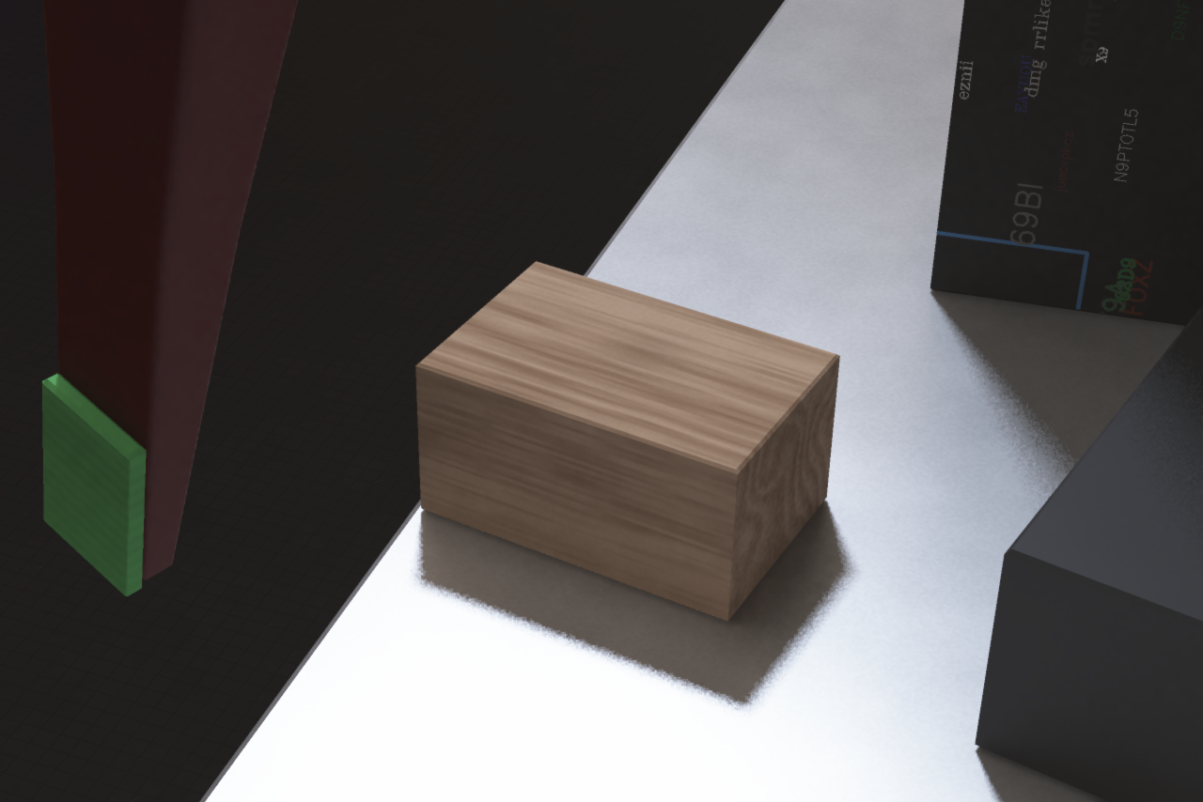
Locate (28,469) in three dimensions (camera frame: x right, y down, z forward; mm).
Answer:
(-439, 52, 1688)

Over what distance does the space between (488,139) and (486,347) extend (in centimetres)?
178.0

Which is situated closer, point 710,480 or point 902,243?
point 710,480

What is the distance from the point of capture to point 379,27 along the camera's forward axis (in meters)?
2.343

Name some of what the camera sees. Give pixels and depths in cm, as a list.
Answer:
- block (627,436): 36.0 cm

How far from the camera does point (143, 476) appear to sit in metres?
0.222

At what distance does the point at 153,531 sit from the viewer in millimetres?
229

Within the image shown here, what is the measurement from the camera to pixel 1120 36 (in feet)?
1.368

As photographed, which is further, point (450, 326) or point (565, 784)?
point (450, 326)

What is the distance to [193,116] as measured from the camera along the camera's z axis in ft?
0.627

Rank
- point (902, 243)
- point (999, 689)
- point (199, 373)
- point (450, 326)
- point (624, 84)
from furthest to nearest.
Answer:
point (624, 84), point (450, 326), point (902, 243), point (999, 689), point (199, 373)

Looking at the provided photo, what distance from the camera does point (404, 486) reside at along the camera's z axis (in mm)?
1678

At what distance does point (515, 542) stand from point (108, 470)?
167mm

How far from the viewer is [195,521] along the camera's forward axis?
5.374 ft

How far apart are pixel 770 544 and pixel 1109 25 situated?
0.123 m

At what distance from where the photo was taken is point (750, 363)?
0.377 metres

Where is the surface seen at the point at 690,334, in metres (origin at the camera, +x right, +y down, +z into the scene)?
(0.015, -0.012, 0.384)

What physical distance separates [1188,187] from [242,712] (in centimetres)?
112.6
